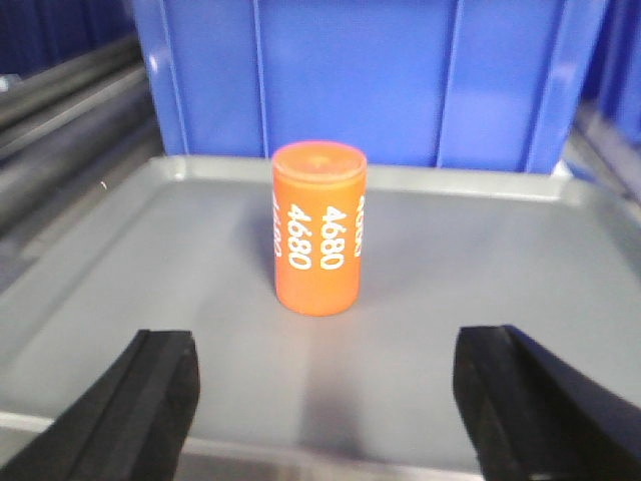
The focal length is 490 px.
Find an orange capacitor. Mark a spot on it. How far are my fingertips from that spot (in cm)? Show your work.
Where the fingertips would meet: at (321, 347), depth ≈ 12.0 cm
Orange capacitor: at (318, 228), depth ≈ 23.4 cm
Ahead = object depth − fingertip depth = 23.4 − 12.0 = 11.4 cm
Right of the fingertips ≈ -0.1 cm
Down from the fingertips ≈ -2.7 cm
Distance = √(ahead² + right² + down²) = √(11.4² + (-0.1)² + (-2.7)²) = 11.7 cm
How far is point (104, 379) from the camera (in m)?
0.094
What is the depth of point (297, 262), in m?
0.248
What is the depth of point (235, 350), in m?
0.244
